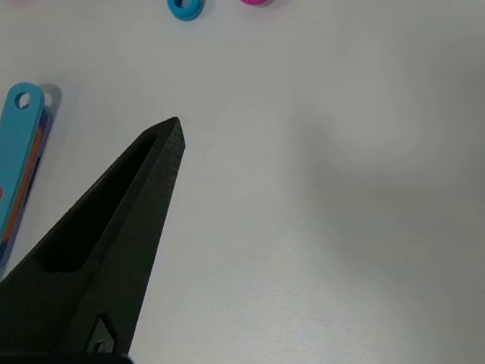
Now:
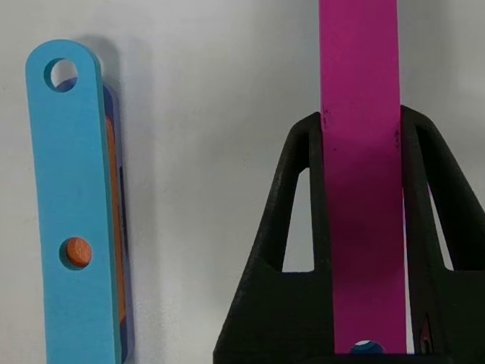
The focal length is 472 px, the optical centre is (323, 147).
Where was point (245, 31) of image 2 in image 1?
[128, 103]
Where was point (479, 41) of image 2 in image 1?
[246, 141]
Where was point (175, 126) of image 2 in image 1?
[74, 143]
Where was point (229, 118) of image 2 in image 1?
[103, 147]
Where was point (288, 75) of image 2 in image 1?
[141, 132]
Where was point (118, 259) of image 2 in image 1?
[15, 205]
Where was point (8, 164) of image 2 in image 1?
out of view
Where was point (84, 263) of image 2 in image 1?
out of view
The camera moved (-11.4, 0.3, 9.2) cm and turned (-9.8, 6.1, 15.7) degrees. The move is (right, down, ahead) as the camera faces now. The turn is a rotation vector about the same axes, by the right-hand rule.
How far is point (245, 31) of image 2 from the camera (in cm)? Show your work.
Same point in image 1: (128, 103)
Lens distortion: small
With the camera's turn undone = (128, 103) rotated by (9.8, -6.1, -15.7) degrees = (45, 83)
Shift in x = 45 - 245 = -200 px
Pixels from centre = 45 - 323 = -278 px
Depth = (focal length * move right - pixels from centre * move ahead) / shift = (472 * (-11.4) - (-278) * 9.2) / (-200) = (-5380.8 - (-2557.6)) / (-200) = -2823.2 / (-200) = 14.1 cm
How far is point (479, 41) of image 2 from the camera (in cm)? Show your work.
Same point in image 1: (246, 141)
Lens distortion: small
With the camera's turn undone = (246, 141) rotated by (9.8, -6.1, -15.7) degrees = (182, 88)
Shift in x = 182 - 479 = -297 px
Pixels from centre = 182 - 323 = -141 px
Depth = (focal length * move right - pixels from centre * move ahead) / shift = (472 * (-11.4) - (-141) * 9.2) / (-297) = (-5380.8 - (-1297.2)) / (-297) = -4083.6 / (-297) = 13.7 cm
